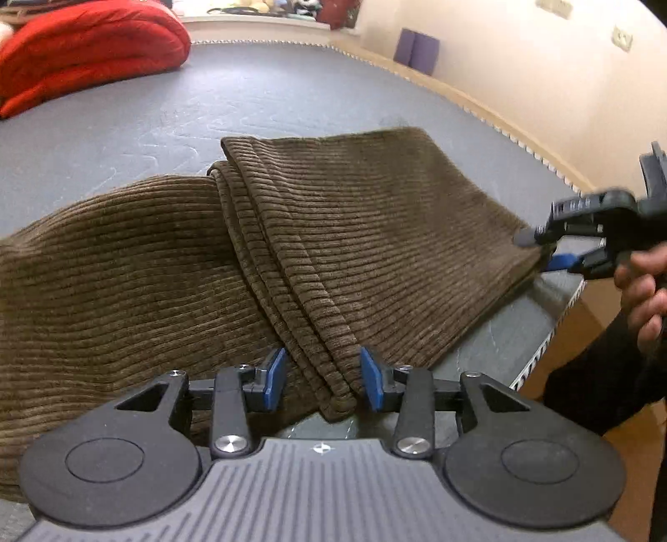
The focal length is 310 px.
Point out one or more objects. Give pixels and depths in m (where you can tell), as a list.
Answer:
- cream wall (521, 71): 0.951 m
- red rolled duvet (84, 54)
- grey quilted mattress (209, 104): 0.428 m

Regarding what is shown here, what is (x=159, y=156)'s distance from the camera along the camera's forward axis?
11.70 inches

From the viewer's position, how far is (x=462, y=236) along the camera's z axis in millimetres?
265

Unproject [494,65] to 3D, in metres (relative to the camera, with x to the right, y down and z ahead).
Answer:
(0.778, -0.993, 1.032)

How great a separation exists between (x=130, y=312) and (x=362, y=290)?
0.458ft

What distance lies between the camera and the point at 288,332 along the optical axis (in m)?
0.17

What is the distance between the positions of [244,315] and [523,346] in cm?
22.3

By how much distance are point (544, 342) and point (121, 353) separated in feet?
1.07

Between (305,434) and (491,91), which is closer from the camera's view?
(305,434)

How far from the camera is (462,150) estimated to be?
0.51 metres

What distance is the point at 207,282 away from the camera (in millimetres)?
177

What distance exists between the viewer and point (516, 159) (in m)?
0.62

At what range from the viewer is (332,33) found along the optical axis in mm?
1237

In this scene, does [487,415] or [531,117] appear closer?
[487,415]

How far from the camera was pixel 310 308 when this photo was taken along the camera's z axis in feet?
0.55

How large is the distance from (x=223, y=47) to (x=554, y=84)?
54.23 inches

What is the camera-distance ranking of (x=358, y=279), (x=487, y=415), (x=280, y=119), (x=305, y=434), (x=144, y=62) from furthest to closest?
(x=144, y=62), (x=280, y=119), (x=358, y=279), (x=305, y=434), (x=487, y=415)

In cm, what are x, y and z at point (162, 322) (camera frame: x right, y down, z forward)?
(-9.1, 2.3, 15.4)
